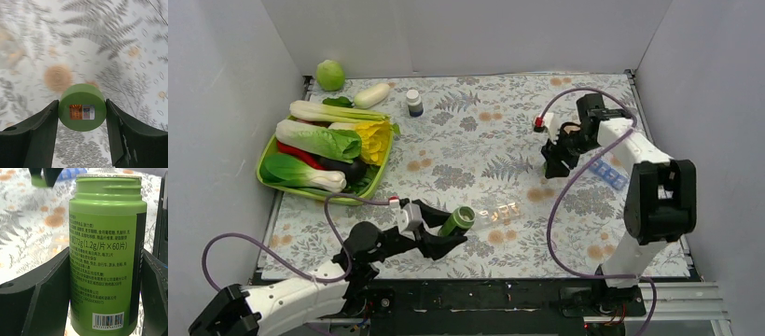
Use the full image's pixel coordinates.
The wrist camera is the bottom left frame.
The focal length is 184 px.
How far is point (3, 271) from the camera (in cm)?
32.0
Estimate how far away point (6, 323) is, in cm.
5.5
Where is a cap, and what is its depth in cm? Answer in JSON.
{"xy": [39, 181], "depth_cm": 39.5}
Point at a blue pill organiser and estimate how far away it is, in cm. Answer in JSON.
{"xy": [72, 173], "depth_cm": 58.7}
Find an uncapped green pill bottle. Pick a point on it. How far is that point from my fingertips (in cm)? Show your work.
Where the fingertips would meet: pixel (105, 251), depth ≈ 14.9 cm
Uncapped green pill bottle: pixel (105, 255), depth ≈ 10.0 cm
Ahead = object depth − fingertip depth = 10.0 − 14.9 = -4.9 cm
Right of the fingertips ≈ 0.0 cm
Down from the fingertips ≈ -0.4 cm
Distance = √(ahead² + right² + down²) = √((-4.9)² + 0.0² + (-0.4)²) = 4.9 cm
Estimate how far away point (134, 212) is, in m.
0.099
